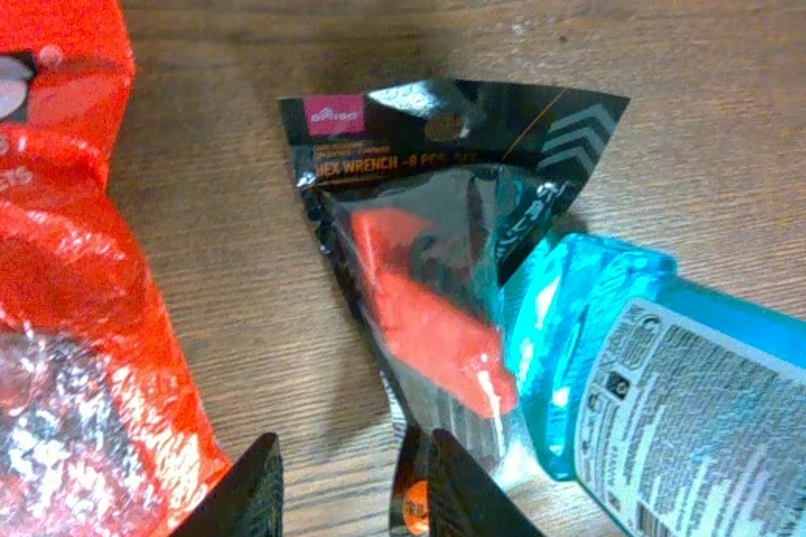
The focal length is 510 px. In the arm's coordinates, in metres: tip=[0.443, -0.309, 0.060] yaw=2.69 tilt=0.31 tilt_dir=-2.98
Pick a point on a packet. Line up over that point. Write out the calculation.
Packet: pixel (442, 164)
Where the gripper would land: (301, 331)
Gap right in the image ~ 0.036 m
Gap up in the image ~ 0.052 m
Image right, in the arm's axes = (cos(yaw), sin(yaw)) = (cos(2.69), sin(2.69)) = (-0.900, 0.436)
Image up, in the arm's axes = (-sin(yaw), cos(yaw)) = (-0.436, -0.900)
Move = gap right * image right + gap up * image up = 0.036 * (-0.900, 0.436) + 0.052 * (-0.436, -0.900) = (-0.055, -0.031) m
Goal = tip + move = (0.443, -0.309) + (-0.055, -0.031) = (0.388, -0.340) m
Distance to move = sqrt((-0.055)**2 + (-0.031)**2) = 0.063 m
Lined up before the move (within 0.02 m)? 0.063 >= 0.02, so no
